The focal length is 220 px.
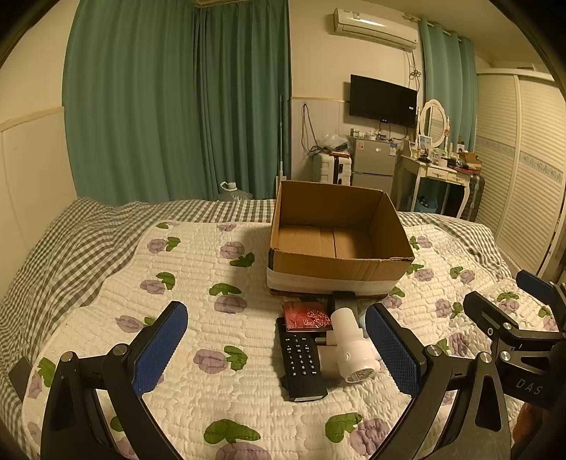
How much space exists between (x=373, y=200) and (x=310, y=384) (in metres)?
0.37

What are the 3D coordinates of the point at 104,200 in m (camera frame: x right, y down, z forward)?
(-0.940, -0.230, 0.917)

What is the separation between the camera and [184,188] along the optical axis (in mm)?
1770

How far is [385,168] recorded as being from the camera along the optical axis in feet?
5.44

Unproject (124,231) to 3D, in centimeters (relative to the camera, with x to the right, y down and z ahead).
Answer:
(-37.3, -2.5, 44.7)

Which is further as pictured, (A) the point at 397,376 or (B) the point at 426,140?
(B) the point at 426,140

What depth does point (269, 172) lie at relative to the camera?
7.290ft

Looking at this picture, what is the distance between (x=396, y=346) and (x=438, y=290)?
1.261ft

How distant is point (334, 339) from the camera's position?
268 mm

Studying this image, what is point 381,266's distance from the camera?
0.930 ft

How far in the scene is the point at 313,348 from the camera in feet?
0.84

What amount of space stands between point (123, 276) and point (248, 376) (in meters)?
0.28

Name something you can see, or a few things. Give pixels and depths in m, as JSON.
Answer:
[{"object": "cardboard box", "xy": [336, 272], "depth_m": 0.297}, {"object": "remote", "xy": [300, 357], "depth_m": 0.237}, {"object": "quilt", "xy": [197, 269], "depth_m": 0.383}]

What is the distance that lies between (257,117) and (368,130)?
44.01 inches

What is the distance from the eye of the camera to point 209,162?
2.13 metres

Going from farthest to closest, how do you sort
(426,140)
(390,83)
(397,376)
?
1. (426,140)
2. (390,83)
3. (397,376)

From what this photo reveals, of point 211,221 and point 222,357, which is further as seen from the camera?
point 211,221

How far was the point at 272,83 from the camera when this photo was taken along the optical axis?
1729 mm
